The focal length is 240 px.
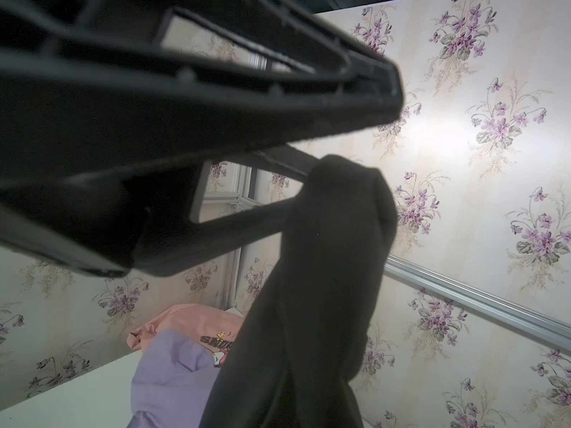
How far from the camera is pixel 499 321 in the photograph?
440mm

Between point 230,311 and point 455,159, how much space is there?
0.837 metres

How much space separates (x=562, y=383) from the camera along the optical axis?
381mm

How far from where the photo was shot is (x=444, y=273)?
502 mm

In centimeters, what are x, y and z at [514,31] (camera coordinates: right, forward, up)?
(43.5, 41.2, 32.5)

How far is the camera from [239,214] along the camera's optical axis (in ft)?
0.289

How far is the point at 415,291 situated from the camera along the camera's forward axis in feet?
1.794

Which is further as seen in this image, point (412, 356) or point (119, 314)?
point (119, 314)

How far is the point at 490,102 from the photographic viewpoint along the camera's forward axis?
44.1 centimetres

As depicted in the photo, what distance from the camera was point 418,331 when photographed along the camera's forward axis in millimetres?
542

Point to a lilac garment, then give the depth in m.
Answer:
[172, 373], 0.567 m

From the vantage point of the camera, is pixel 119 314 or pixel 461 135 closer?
pixel 461 135

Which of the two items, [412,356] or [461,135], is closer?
[461,135]

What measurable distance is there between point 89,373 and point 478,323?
88.0 centimetres

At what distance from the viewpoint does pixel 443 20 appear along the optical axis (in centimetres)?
49.1

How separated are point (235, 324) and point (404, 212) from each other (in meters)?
0.584

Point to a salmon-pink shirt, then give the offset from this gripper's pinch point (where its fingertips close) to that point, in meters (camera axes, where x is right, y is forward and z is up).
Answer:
(187,322), offset (-0.293, 0.649, -0.250)

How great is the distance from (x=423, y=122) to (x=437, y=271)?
32.1cm

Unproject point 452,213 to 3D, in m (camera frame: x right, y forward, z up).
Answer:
(0.365, 0.491, 0.001)
